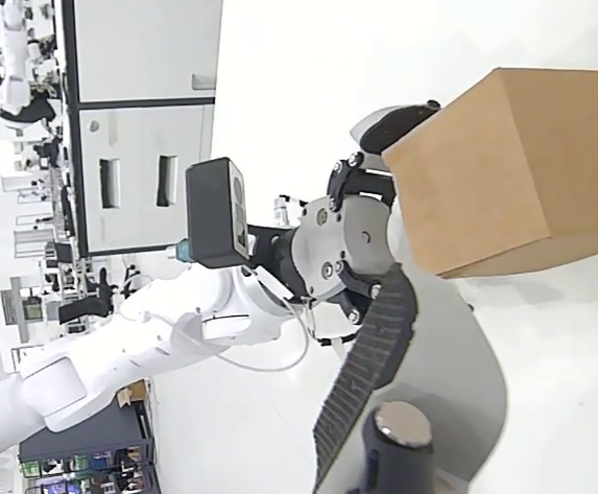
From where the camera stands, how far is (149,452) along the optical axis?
205.93 inches

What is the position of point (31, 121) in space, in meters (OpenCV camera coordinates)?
(-1.245, -0.606, 2.175)

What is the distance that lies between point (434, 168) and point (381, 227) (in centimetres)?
7.8

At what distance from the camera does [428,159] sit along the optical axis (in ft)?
0.971

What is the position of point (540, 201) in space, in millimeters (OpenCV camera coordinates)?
(101, -19, 251)

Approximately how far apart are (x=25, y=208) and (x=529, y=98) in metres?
6.955

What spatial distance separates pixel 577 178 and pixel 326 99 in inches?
12.34

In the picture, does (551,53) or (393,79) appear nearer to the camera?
(551,53)

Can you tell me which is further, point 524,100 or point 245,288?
point 245,288

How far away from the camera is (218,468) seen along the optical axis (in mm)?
3350

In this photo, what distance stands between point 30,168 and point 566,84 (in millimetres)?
6704

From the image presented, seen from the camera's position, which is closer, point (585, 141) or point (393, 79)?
point (585, 141)

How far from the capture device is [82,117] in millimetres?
977

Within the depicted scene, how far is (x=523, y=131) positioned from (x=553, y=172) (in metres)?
0.023

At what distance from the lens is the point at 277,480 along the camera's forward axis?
98.20 inches

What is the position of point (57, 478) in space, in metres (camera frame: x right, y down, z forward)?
(-2.550, 2.517, 4.798)

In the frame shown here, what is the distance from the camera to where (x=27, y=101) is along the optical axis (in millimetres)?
1947

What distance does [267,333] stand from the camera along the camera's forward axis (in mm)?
461

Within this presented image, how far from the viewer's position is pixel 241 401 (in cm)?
287.3

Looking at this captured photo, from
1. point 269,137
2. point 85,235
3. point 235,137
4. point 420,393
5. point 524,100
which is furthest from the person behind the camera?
point 85,235

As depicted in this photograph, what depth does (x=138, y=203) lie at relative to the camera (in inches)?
44.87

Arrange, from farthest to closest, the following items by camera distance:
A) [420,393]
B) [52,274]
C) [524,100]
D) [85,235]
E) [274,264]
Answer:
[52,274] > [85,235] > [274,264] > [524,100] > [420,393]

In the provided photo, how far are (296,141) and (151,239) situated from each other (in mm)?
726
